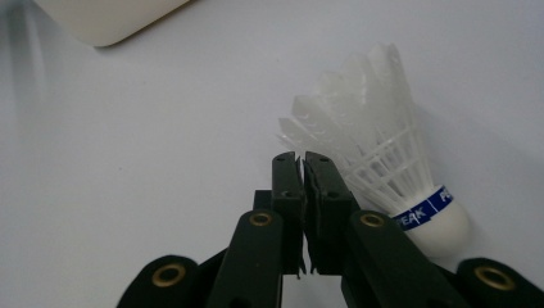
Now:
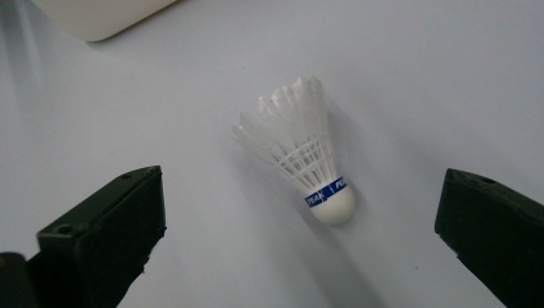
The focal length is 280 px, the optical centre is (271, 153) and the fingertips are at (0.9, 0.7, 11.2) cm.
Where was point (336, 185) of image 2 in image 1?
[441, 197]
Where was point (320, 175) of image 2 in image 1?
[413, 183]
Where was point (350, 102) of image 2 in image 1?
[428, 92]
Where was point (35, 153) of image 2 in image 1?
[32, 173]
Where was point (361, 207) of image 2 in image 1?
[474, 230]
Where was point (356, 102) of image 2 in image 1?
[435, 91]
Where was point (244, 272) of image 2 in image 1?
out of view
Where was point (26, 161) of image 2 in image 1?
[21, 183]
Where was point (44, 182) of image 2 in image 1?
[40, 209]
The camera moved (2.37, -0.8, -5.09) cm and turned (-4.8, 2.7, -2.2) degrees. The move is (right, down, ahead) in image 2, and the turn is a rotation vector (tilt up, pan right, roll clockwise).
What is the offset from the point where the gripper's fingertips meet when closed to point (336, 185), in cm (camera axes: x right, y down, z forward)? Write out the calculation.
In image 1: (441, 197)
Lens distortion: small
With the camera's turn undone = (441, 197) rotated by (4.8, -2.7, 2.2) degrees = (421, 178)
Disparity in x = 421 - 336 = 85 px
Pixels from centre = 421 - 271 = 150 px
Depth = (focal length * move right - pixels from centre * move ahead) / disparity = (280 * 2.37 - 150 * (-5.09)) / 85 = (663.6 - (-763.5)) / 85 = 1427.1 / 85 = 16.8 cm
Right of the camera = (x - centre x) * depth / focal length = (336 - 271) * 16.8 / 280 = 3.9 cm
Down from the camera = (y - centre y) * depth / focal length = (185 - 153) * 16.8 / 280 = 1.9 cm
Offset = (right, down, depth) - fingertips = (3.9, 1.9, 16.8) - (0.9, 0.7, 11.2) = (3.0, 1.2, 5.6) cm
Would the fingertips close on that exact spot? no
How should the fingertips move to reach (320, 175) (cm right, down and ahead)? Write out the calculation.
In image 1: (413, 183)
Lens distortion: small
With the camera's turn undone = (413, 183) rotated by (4.8, -2.7, 2.2) degrees = (395, 164)
Disparity in x = 395 - 320 = 75 px
Pixels from centre = 395 - 271 = 124 px
Depth = (focal length * move right - pixels from centre * move ahead) / disparity = (280 * 2.37 - 124 * (-5.09)) / 75 = (663.6 - (-631.16)) / 75 = 1294.76 / 75 = 17.3 cm
Right of the camera = (x - centre x) * depth / focal length = (320 - 271) * 17.3 / 280 = 3.0 cm
Down from the camera = (y - centre y) * depth / focal length = (175 - 153) * 17.3 / 280 = 1.4 cm
Offset = (right, down, depth) - fingertips = (3.0, 1.4, 17.3) - (0.9, 0.7, 11.2) = (2.1, 0.7, 6.1) cm
Would the fingertips close on that exact spot? no
